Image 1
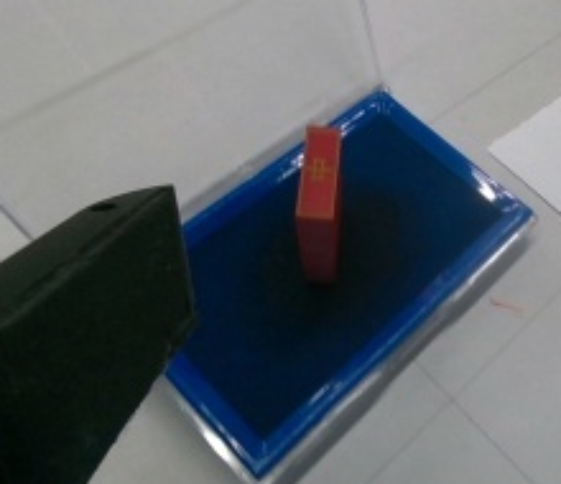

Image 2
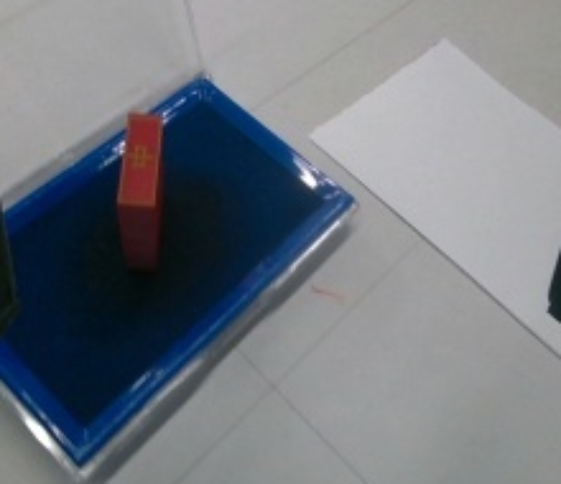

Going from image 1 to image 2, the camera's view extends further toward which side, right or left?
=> right
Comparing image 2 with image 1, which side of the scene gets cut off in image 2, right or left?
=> left
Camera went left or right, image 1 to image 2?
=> right
